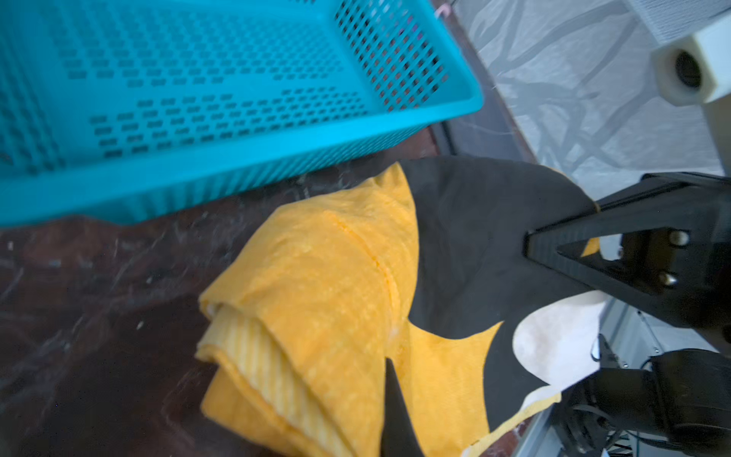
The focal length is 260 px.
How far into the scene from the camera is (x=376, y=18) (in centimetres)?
30.5

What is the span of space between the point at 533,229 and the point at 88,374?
0.273 metres

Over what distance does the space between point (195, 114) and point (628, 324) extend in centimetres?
73.5

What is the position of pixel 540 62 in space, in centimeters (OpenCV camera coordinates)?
(38.7, -33.7, 56.0)

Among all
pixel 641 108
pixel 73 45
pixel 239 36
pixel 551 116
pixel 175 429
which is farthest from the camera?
pixel 551 116

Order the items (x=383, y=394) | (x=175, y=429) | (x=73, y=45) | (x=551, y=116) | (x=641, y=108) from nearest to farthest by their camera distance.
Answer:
1. (x=383, y=394)
2. (x=175, y=429)
3. (x=73, y=45)
4. (x=641, y=108)
5. (x=551, y=116)

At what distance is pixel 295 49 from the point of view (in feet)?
0.979

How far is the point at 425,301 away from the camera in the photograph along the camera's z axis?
15.7cm

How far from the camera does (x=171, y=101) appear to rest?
209 mm

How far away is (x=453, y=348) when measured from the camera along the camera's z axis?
162 mm

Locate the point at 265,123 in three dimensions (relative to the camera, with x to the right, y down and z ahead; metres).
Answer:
(-0.093, -0.092, 0.244)

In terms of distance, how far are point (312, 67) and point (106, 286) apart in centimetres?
27.3

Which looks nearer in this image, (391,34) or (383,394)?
(383,394)

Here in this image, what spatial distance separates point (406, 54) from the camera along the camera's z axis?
0.292 meters

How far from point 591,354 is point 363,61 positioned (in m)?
0.363

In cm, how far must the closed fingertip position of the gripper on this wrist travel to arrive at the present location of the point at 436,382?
8.1

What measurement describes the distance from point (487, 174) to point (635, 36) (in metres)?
0.563

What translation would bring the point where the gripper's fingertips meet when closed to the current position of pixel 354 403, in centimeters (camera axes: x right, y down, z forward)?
(-0.2, -1.1, -3.4)

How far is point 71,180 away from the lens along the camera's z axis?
0.268ft

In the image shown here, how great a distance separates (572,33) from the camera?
0.510 meters

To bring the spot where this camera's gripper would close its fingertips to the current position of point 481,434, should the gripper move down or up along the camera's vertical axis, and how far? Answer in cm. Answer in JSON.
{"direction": "down", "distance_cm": 7.7}

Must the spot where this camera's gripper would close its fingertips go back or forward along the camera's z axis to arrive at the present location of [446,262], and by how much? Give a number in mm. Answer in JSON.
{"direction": "forward", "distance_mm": 67}

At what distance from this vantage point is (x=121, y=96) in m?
0.191

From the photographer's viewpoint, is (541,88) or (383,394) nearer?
(383,394)

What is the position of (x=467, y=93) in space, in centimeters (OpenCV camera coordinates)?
(10.5, -12.6, 25.8)

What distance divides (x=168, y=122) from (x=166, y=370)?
0.554 ft

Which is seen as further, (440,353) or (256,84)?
(256,84)
